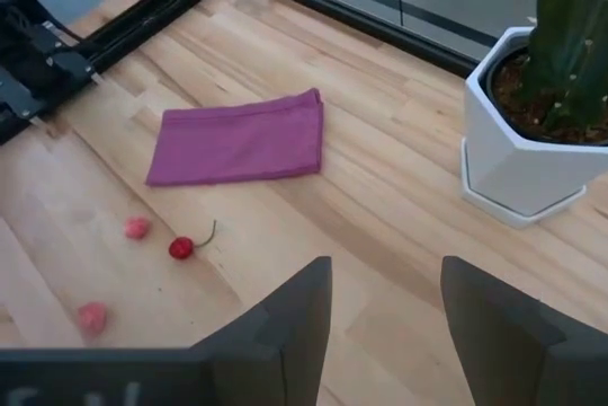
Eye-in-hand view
fingertip approach offset of the stem near (198,246): 277 mm.
the stem near (198,246) lateral side relative to the gripper: Left.
